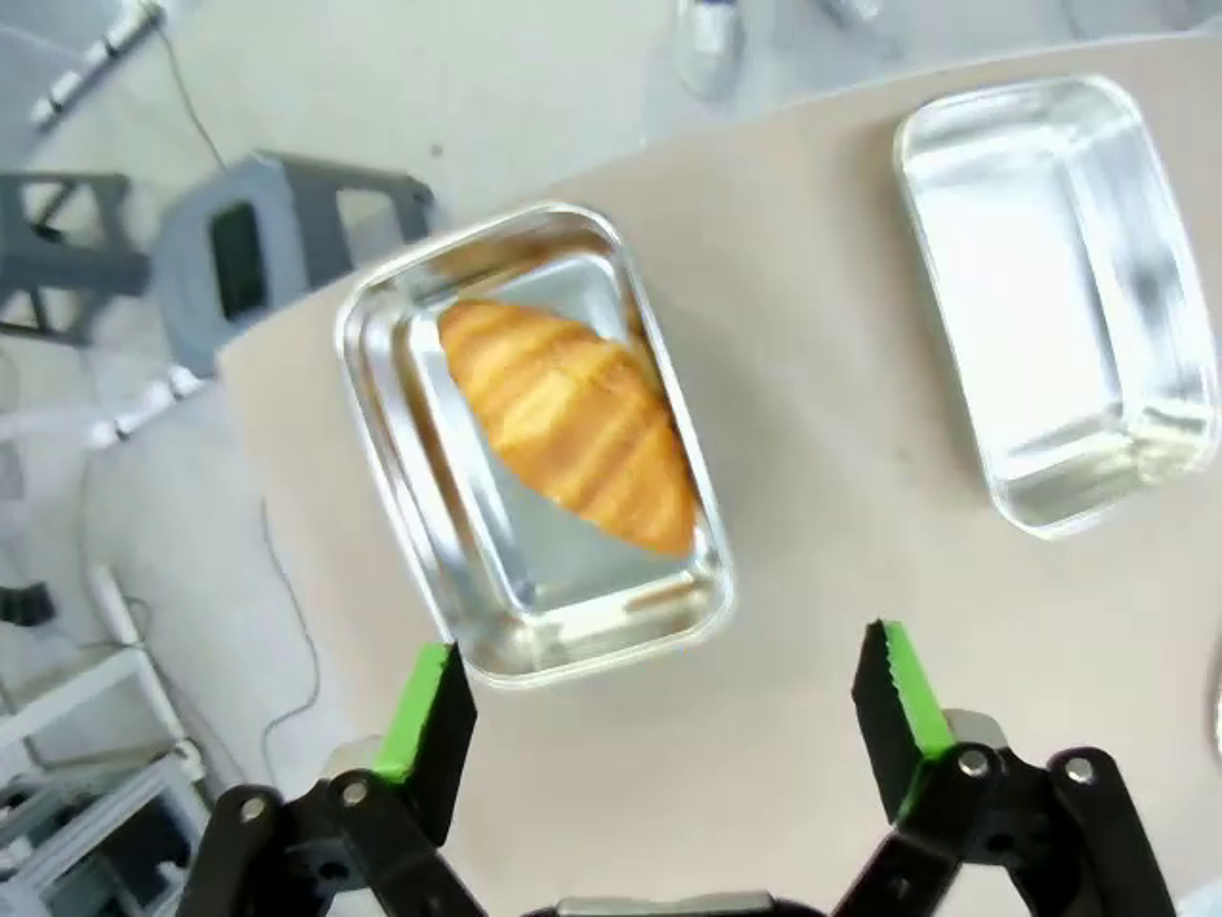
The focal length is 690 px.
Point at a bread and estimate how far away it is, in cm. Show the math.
Pixel: (566, 405)
Edge pixels: (534, 488), (618, 345)
Span in the image = √((618 − 534)² + (488 − 345)²) = 166 px
Real span ≈ 6.9 cm
Distance = focal length × real span ÷ span in the image = 690 × 6.9 ÷ 166 = 28.7 cm
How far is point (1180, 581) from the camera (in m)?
0.295
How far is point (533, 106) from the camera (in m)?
1.164
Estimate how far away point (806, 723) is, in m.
0.337
